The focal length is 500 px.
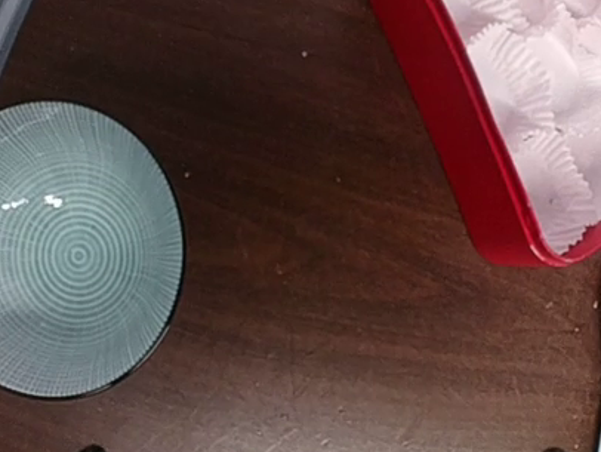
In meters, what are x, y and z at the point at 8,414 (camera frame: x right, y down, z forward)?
(-0.149, 0.095, 0.213)

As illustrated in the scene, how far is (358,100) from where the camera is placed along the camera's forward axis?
0.828 ft

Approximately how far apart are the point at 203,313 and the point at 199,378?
0.106 feet

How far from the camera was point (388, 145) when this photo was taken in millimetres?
254

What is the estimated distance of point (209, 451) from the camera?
9.06 inches

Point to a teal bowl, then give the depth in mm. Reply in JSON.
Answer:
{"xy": [51, 248], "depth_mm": 208}

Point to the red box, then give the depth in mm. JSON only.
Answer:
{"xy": [453, 107], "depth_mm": 224}

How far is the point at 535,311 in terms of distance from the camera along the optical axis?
266 millimetres

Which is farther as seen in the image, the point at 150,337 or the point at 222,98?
the point at 222,98

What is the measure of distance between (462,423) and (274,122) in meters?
0.192

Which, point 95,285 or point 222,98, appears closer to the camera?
point 95,285

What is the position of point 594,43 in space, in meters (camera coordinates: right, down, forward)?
(0.181, -0.113, 0.257)

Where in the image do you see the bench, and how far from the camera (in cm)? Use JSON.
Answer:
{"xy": [305, 344], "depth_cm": 24.1}

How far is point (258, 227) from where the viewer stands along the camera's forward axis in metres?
0.240

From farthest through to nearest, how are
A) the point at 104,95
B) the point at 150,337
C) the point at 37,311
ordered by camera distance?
the point at 104,95
the point at 37,311
the point at 150,337

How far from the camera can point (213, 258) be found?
23.6 cm

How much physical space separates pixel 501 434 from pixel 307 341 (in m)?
0.132

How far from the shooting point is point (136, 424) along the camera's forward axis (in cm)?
22.5

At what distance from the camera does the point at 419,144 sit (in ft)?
0.843

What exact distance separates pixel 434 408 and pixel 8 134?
0.244 metres
